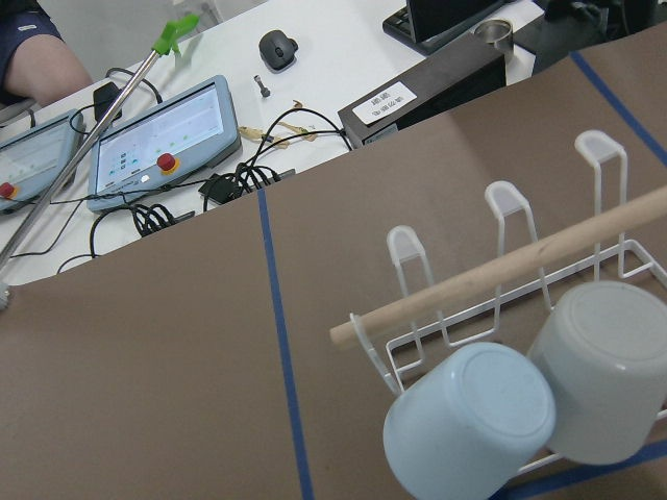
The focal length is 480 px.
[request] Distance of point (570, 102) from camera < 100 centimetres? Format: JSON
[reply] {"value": true}
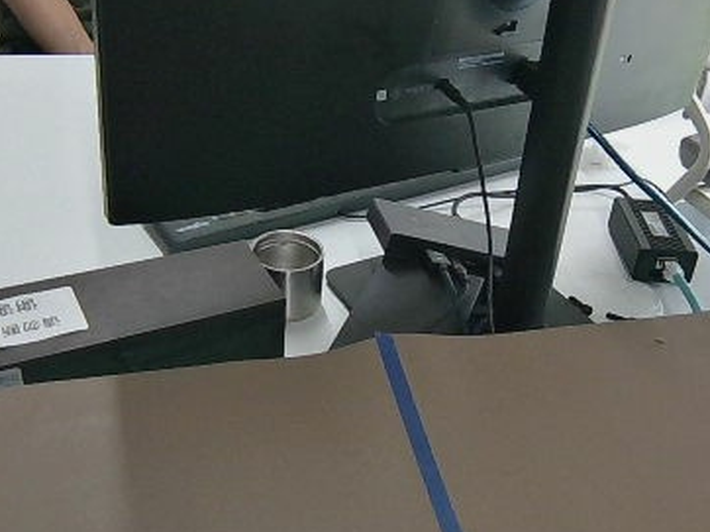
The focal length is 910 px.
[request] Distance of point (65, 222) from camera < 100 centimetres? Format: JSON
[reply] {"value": true}
